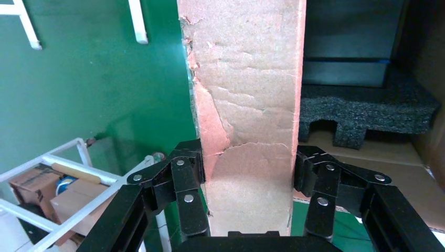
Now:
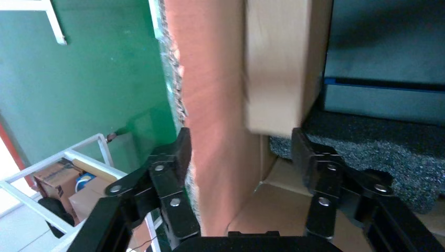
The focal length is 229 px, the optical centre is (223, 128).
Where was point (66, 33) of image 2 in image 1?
[41, 38]
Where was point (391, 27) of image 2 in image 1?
[330, 18]
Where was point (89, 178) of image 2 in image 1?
[70, 180]
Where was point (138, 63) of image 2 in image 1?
[119, 66]
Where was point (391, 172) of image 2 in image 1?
[336, 119]
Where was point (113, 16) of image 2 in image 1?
[93, 20]
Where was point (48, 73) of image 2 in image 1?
[19, 79]
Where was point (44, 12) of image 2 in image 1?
[18, 16]
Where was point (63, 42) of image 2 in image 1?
[38, 47]
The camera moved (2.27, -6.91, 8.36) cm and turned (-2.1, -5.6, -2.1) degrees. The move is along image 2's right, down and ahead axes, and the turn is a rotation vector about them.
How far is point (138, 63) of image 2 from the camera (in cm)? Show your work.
In image 1: (119, 66)
Lens distortion: small
With the camera's turn undone = (119, 66) rotated by (2.1, 5.6, 2.1) degrees = (146, 56)
Disparity in x = 146 - 138 = 8 px, too small to triangulate
Estimated depth ~ 147.3 cm
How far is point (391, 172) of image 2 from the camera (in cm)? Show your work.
In image 1: (336, 119)
Lens distortion: small
With the camera's turn undone = (336, 119) rotated by (2.1, 5.6, 2.1) degrees = (366, 115)
Disparity in y = 115 - 172 = -57 px
Pixels from centre = 115 - 128 = -13 px
Depth = (focal length * move down - pixels from centre * move ahead) / disparity = (229 * (-6.91) - (-13) * 8.36) / (-57) = (-1582.39 - (-108.68)) / (-57) = -1473.71 / (-57) = 25.9 cm
